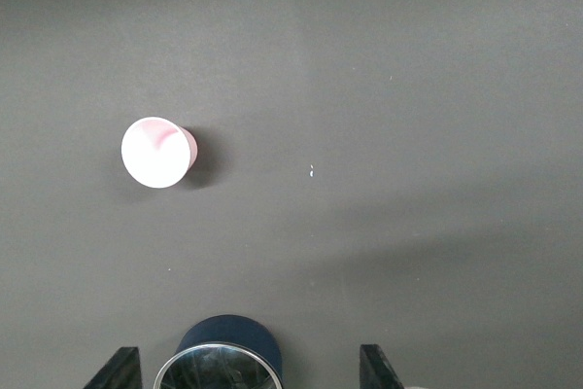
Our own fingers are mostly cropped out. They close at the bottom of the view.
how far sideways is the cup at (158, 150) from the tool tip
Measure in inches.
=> 5.5 inches to the left.
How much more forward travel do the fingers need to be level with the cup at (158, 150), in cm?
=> The cup at (158, 150): 33.0 centimeters.
